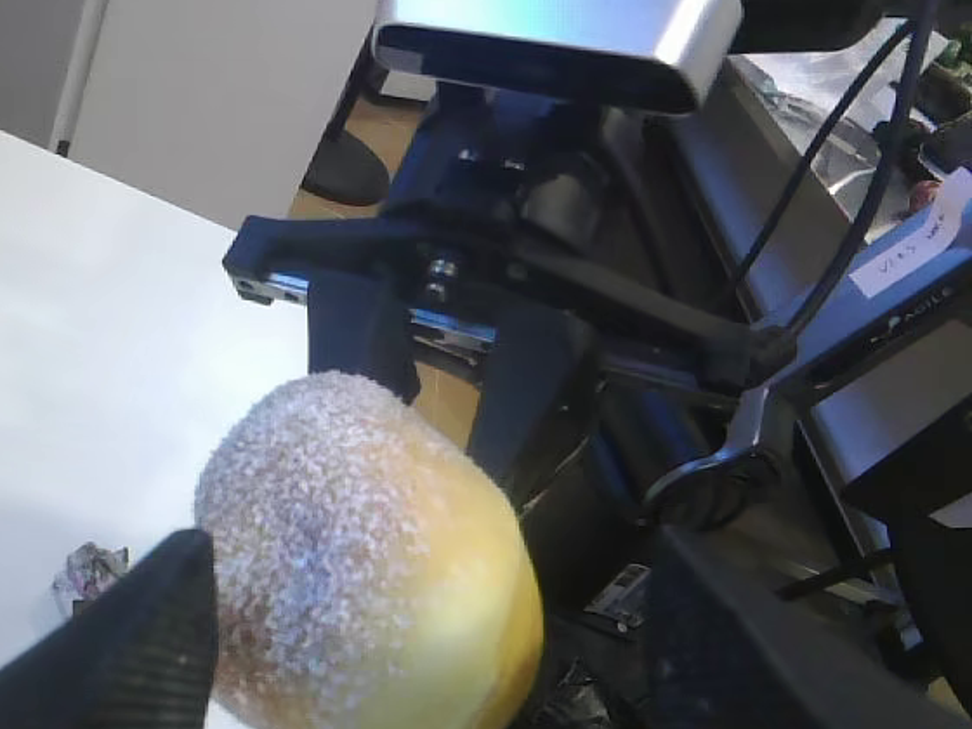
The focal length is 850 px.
The lateral shift required before the jaws line up with the bread near [384, 630] is 0.6 cm left.
To grasp the paper near [931, 240], the jaws have to slide right.
The approach depth from the fingertips to the paper near [931, 240] is about 28.7 cm.
